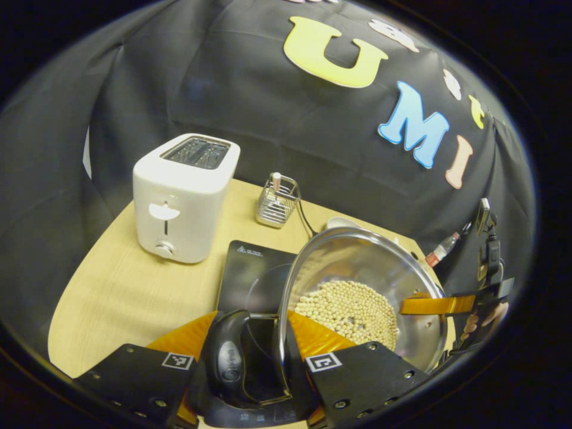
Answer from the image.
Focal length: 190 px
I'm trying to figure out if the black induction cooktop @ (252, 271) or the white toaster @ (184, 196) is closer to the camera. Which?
the white toaster
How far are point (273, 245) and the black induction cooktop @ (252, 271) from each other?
approximately 15 centimeters
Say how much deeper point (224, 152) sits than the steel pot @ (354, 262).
approximately 5 centimeters
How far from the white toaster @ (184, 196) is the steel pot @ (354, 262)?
approximately 24 centimeters
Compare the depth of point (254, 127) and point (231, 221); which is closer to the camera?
point (231, 221)
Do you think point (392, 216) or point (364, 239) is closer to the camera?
point (364, 239)
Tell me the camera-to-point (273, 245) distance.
approximately 41 centimeters
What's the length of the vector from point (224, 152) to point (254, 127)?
approximately 26 centimeters
